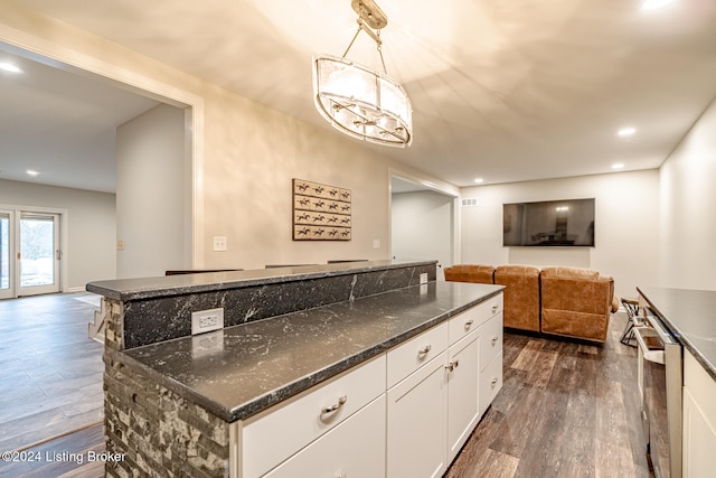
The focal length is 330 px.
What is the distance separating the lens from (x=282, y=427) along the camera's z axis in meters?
0.78

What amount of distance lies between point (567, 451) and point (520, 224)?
221 inches

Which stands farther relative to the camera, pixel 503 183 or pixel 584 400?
pixel 503 183

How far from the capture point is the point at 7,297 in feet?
22.5

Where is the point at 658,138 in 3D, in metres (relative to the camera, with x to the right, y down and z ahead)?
(3.61, -1.21, 3.95)

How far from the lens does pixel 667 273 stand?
15.4 feet

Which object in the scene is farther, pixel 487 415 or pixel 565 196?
pixel 565 196

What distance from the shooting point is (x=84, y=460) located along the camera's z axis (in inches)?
72.6

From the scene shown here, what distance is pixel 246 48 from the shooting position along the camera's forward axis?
219 centimetres

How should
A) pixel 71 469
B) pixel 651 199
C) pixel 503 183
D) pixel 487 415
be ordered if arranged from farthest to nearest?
pixel 503 183, pixel 651 199, pixel 487 415, pixel 71 469

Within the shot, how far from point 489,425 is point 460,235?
5.84 m

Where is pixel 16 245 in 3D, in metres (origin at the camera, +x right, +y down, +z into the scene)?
(-7.19, 0.14, 6.90)

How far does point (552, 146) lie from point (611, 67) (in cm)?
214

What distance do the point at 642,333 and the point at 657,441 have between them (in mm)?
470

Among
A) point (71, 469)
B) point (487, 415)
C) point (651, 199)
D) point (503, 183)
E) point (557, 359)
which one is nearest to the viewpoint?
point (71, 469)

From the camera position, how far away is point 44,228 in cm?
738

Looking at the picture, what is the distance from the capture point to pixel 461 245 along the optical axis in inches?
301

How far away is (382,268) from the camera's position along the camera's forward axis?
209 centimetres

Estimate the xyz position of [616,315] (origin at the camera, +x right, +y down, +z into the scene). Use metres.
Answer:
(4.32, 1.27, 5.47)

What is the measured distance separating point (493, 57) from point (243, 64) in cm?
177

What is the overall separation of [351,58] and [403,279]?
1611 mm

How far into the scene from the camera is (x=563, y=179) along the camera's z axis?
21.3 ft

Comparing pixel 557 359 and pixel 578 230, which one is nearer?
pixel 557 359
